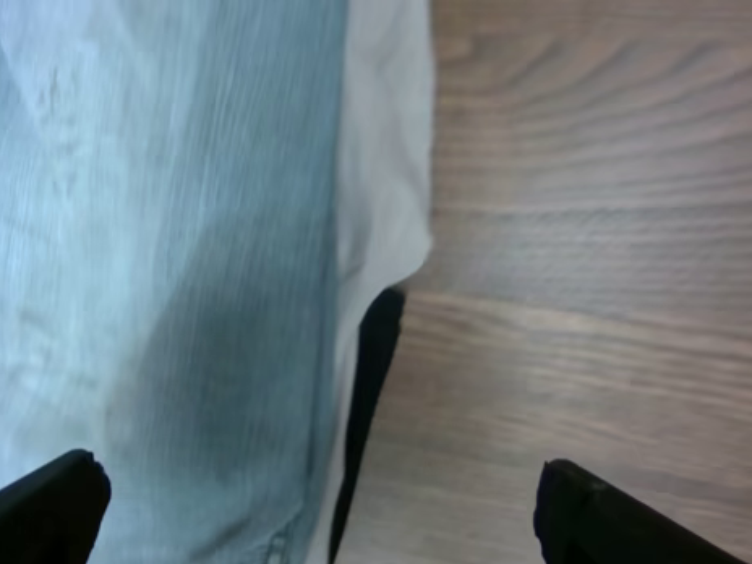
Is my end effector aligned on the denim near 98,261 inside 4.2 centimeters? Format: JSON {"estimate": false}
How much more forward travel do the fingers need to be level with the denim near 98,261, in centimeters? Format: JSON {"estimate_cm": 13.1}
